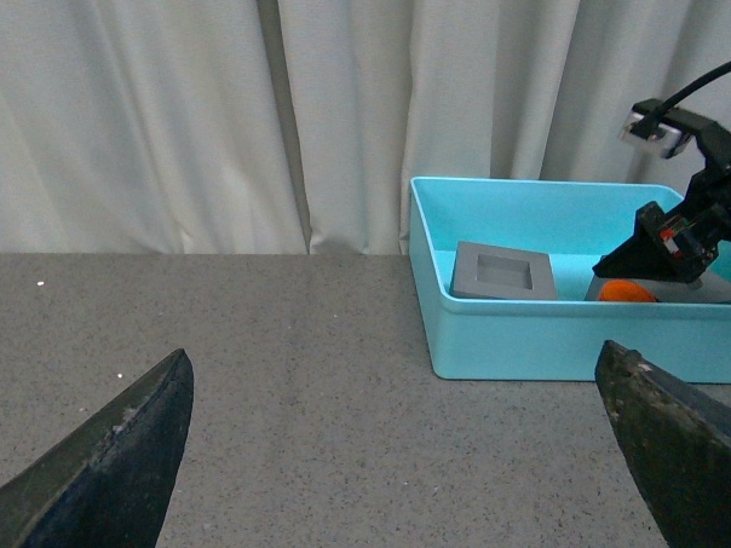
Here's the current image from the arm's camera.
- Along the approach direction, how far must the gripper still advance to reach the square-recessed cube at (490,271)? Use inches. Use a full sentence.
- For the fingertips to be even with the square-recessed cube at (490,271), the arm must advance 13.0 inches.
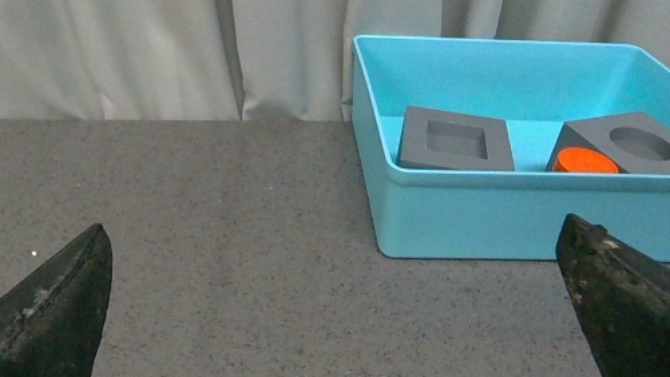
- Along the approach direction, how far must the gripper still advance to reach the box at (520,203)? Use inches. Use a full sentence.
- For the fingertips to be even with the box at (520,203), the arm must advance 9.7 inches.
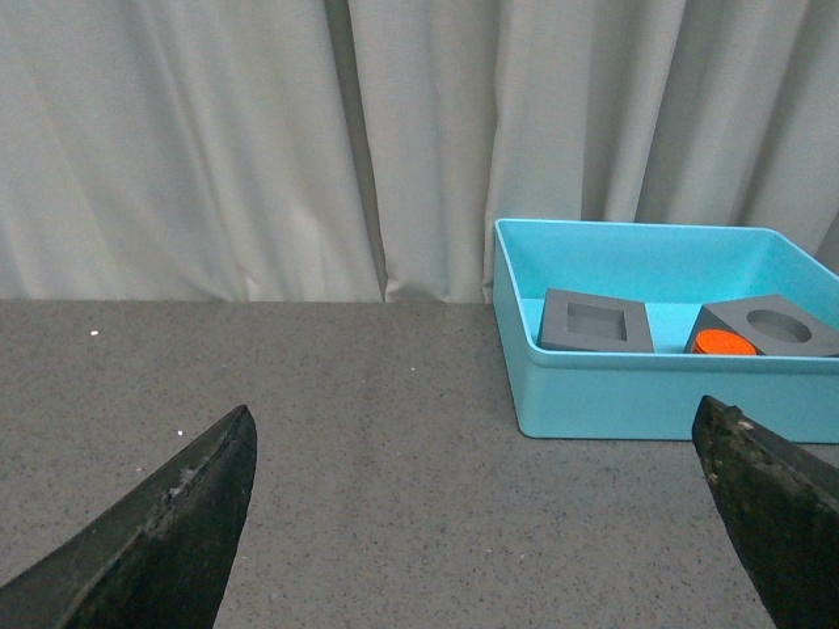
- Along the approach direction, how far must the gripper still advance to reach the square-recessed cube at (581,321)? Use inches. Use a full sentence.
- For the fingertips to be even with the square-recessed cube at (581,321), the arm must advance 13.0 inches.
